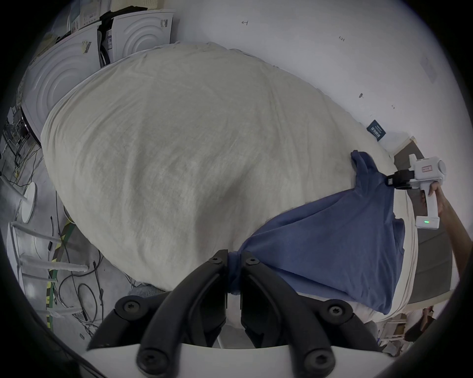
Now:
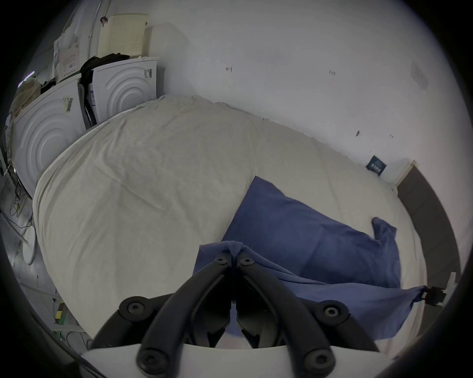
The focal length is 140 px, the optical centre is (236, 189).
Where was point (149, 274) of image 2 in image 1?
[179, 117]
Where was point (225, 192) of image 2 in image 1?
[245, 87]
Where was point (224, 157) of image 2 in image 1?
[242, 73]
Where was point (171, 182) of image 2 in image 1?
[200, 77]
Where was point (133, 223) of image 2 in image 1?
[166, 94]
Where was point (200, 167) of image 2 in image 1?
[223, 74]
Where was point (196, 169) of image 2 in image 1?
[220, 74]
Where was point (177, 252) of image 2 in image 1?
[207, 106]
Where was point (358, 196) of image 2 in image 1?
[355, 133]
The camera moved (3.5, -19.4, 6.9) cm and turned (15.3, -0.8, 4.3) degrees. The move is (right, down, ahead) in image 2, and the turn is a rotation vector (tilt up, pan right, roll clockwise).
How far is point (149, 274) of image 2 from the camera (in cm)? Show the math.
In image 1: (179, 117)
Lens distortion: too large to triangulate
Depth: about 16.9 cm
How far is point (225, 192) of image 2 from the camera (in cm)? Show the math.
In image 1: (245, 87)
Lens distortion: too large to triangulate
Depth: about 30.9 cm
